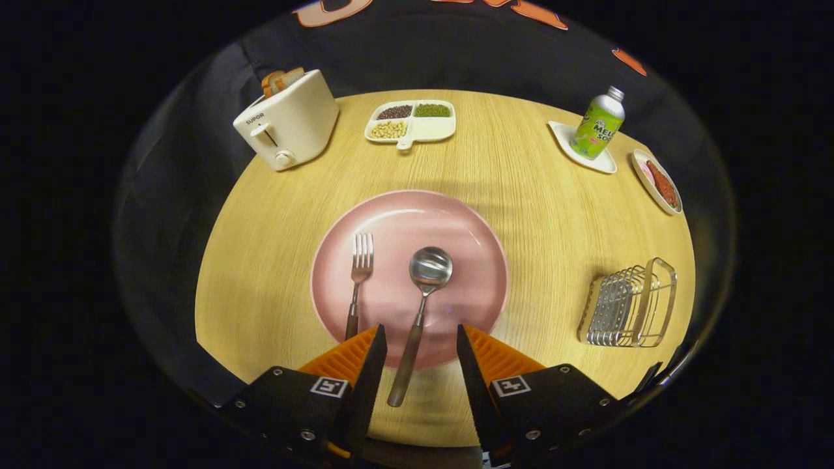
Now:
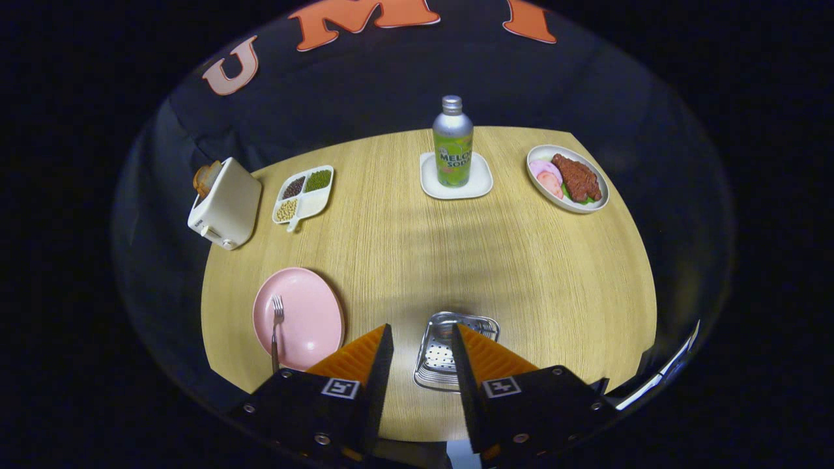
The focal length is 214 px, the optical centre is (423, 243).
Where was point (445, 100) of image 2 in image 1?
[612, 87]
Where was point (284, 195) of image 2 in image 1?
[380, 117]
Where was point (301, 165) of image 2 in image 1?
[399, 98]
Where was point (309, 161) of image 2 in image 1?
[409, 96]
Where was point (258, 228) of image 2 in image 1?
[333, 148]
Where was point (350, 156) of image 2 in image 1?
[464, 101]
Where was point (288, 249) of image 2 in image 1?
[390, 172]
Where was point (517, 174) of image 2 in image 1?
[625, 166]
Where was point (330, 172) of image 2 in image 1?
[446, 107]
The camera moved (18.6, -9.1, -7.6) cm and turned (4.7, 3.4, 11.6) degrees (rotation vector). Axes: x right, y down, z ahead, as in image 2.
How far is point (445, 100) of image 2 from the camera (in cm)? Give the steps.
In image 1: (612, 87)
Lens distortion: too large to triangulate
Estimated depth ≈ 21.8 cm
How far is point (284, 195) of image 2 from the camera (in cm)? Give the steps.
In image 1: (380, 117)
Lens distortion: too large to triangulate
Estimated depth ≈ 43.2 cm
